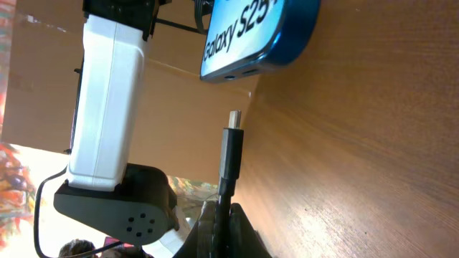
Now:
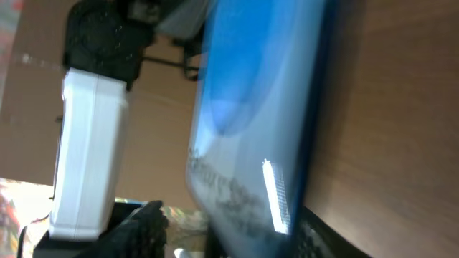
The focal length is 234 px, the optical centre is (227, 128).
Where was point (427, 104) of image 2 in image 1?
out of view
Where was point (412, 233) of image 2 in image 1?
[443, 216]
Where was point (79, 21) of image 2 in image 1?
moved
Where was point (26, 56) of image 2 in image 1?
[30, 19]
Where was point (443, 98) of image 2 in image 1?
out of view
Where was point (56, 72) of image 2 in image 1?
[63, 37]
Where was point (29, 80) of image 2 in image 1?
[36, 44]
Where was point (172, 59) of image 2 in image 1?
[183, 25]
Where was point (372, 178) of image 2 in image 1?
[400, 157]
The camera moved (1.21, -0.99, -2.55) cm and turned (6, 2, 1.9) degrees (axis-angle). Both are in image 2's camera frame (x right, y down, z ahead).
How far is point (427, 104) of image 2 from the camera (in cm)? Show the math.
Match in image 1: out of view, so can't triangulate
Estimated depth ≈ 30.8 cm
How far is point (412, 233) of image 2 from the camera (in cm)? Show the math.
Match in image 1: (443, 216)
Lens distortion: small
Without the rotation = (443, 216) rotated by (-6, -2, -1.9) degrees = (441, 235)
Parallax in x = 441 − 412 = 29 px
Pixels from centre = 441 − 227 = 214 px
Depth = (focal length × move right − pixels from centre × move ahead) ÷ parallax = (234 × 1.21 − 214 × (-2.55)) ÷ 29 = (283.14 − (-545.7)) ÷ 29 = 828.84 ÷ 29 = 28.6 cm
